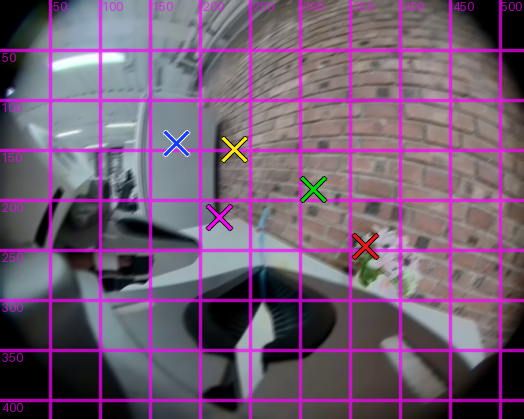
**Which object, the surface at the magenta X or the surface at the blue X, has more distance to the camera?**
the surface at the magenta X

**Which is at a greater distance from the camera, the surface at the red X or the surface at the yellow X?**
the surface at the yellow X

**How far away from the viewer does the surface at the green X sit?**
approx. 419mm

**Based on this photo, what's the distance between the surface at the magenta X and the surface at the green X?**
approx. 892mm

